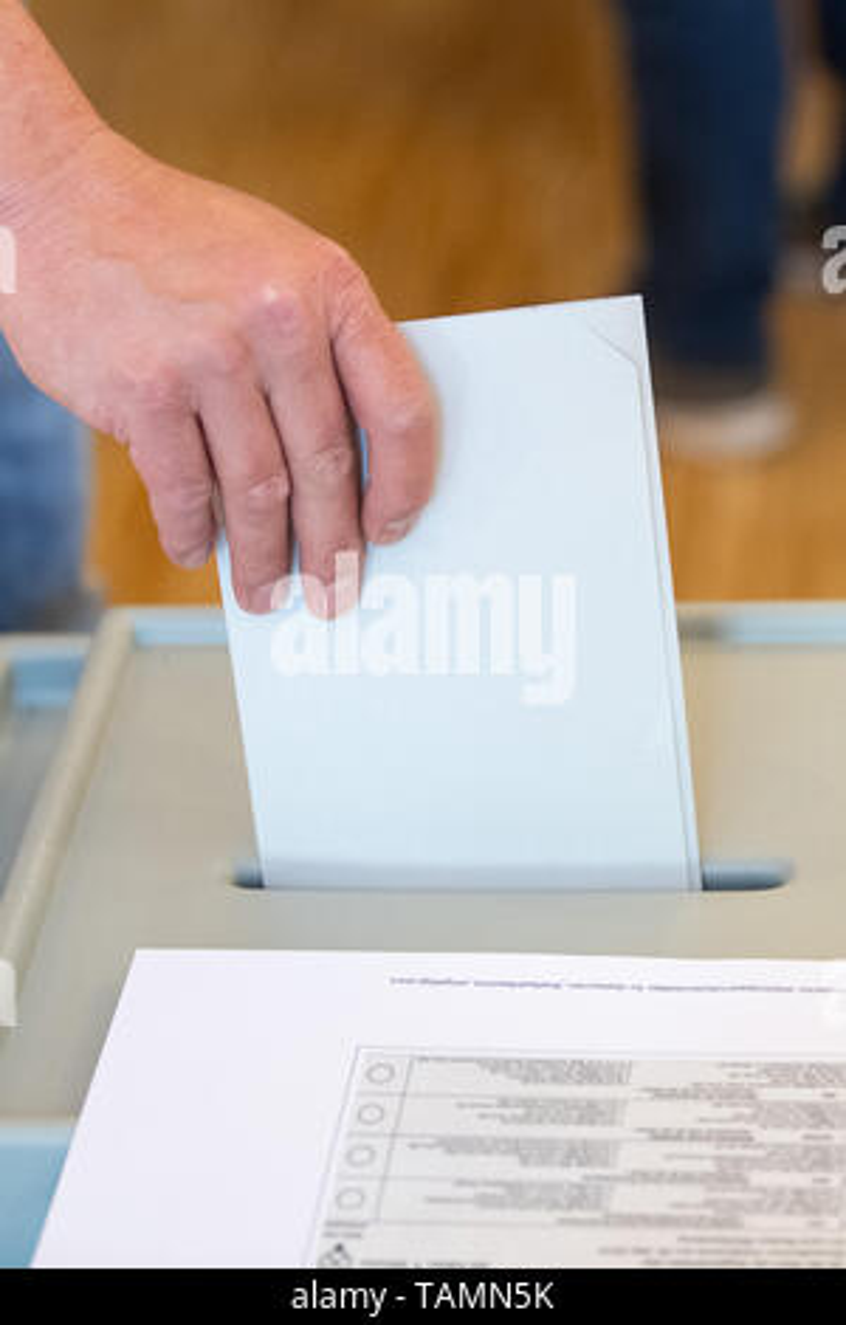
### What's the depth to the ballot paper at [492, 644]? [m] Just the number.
0.975

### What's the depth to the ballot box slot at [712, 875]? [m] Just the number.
1.012

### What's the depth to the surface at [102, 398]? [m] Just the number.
0.976

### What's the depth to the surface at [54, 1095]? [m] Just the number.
0.913

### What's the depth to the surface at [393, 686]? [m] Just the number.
0.980

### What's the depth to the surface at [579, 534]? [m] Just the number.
0.958

